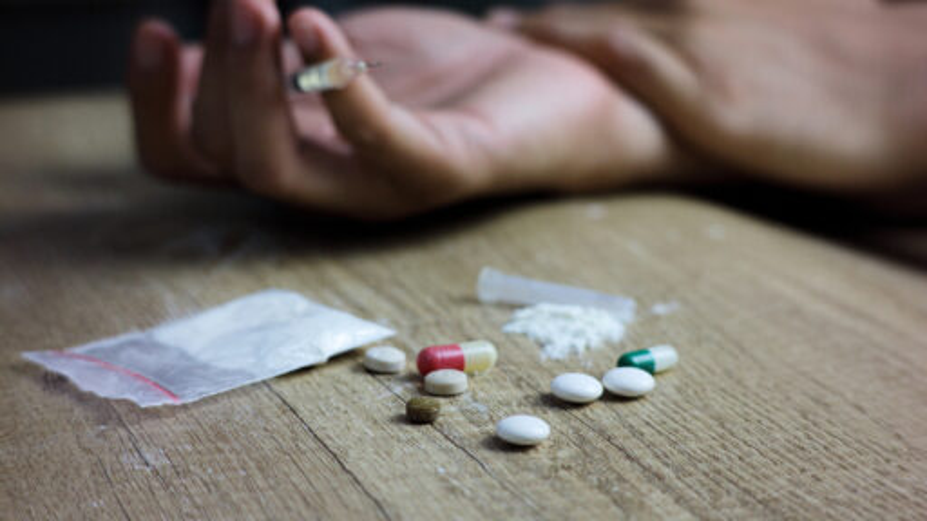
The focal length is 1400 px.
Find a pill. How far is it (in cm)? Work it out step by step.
Position in the image: (457, 357)
Edges: (415, 360), (496, 355)
Size in the image = sqrt((496 - 415)**2 + (360 - 355)**2) = 81 px
Real size ~ 2.1 cm
Depth = focal length * real size / size in the image = 1400 * 2.1 / 81 = 36.3 cm
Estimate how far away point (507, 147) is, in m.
0.463
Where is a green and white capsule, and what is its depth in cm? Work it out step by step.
Position in the image: (650, 359)
Edges: (618, 362), (678, 357)
Size in the image = sqrt((678 - 618)**2 + (362 - 357)**2) = 60 px
Real size ~ 1.5 cm
Depth = focal length * real size / size in the image = 1400 * 1.5 / 60 = 35.0 cm
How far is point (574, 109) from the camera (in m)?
0.494
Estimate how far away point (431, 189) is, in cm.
44.5
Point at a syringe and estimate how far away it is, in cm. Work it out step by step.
Position in the image: (330, 75)
Edges: (292, 84), (379, 64)
Size in the image = sqrt((379 - 292)**2 + (84 - 64)**2) = 89 px
Real size ~ 2.6 cm
Depth = focal length * real size / size in the image = 1400 * 2.6 / 89 = 40.9 cm
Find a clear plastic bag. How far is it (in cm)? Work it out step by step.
Position in the image: (212, 348)
Edges: (28, 359), (390, 330)
Size in the image = sqrt((390 - 28)**2 + (359 - 330)**2) = 363 px
Real size ~ 9.5 cm
Depth = focal length * real size / size in the image = 1400 * 9.5 / 363 = 36.6 cm
